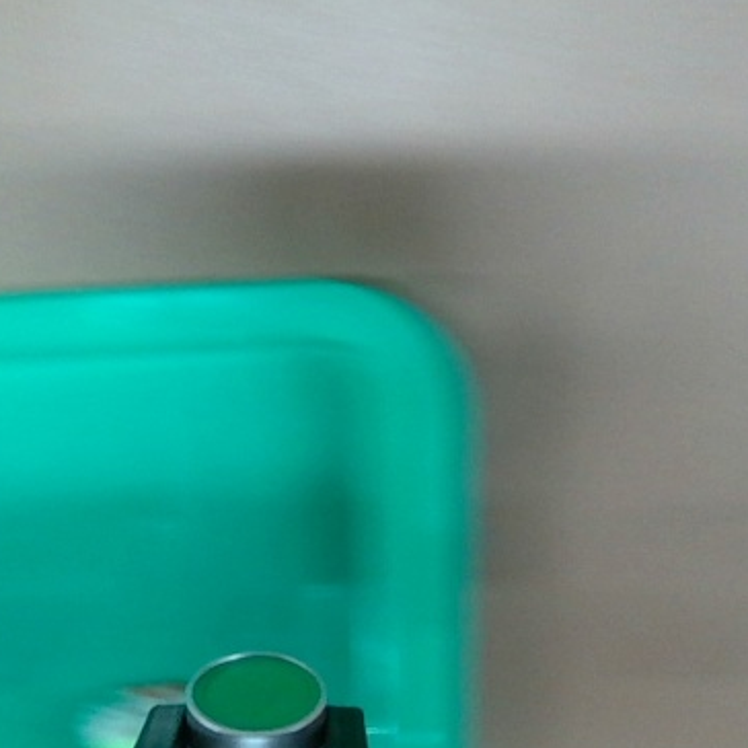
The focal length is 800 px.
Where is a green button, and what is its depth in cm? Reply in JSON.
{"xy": [259, 691], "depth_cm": 14.3}
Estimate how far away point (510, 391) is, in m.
0.239
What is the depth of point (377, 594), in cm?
25.9
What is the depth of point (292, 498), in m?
0.253
